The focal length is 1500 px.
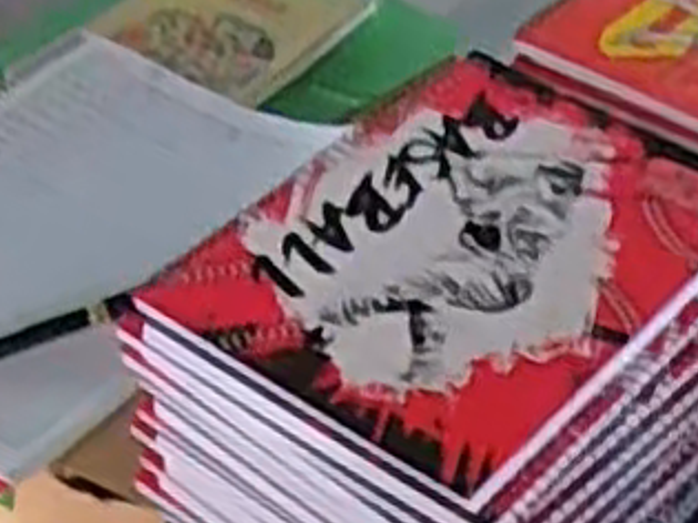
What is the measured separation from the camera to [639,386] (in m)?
0.505

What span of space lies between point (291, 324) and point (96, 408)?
20.7cm

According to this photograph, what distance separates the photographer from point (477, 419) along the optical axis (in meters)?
0.477

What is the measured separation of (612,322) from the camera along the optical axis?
511 mm

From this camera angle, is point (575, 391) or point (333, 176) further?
point (333, 176)

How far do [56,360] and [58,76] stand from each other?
252mm

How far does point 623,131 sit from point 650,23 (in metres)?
0.084

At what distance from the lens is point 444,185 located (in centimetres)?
57.4

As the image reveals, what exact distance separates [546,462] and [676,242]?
0.375 feet

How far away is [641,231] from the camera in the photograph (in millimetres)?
547

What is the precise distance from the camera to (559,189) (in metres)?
0.572

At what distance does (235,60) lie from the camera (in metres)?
1.072

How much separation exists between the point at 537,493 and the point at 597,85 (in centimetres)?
22.4

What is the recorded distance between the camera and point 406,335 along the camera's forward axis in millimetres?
509

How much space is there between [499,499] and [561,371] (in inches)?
2.38

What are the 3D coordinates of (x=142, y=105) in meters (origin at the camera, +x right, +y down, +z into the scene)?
(-0.118, -0.089, 0.876)

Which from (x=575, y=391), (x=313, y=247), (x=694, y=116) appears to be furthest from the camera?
(x=694, y=116)

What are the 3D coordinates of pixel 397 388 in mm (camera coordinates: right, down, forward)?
(16, 42, 488)

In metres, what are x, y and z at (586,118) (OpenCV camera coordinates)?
(0.096, -0.058, 0.608)

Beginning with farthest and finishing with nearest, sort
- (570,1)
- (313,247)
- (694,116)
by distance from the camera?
(570,1), (694,116), (313,247)

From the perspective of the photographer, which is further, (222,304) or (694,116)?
(694,116)

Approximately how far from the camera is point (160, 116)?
0.867 m

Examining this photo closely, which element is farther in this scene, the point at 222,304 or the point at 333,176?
the point at 333,176
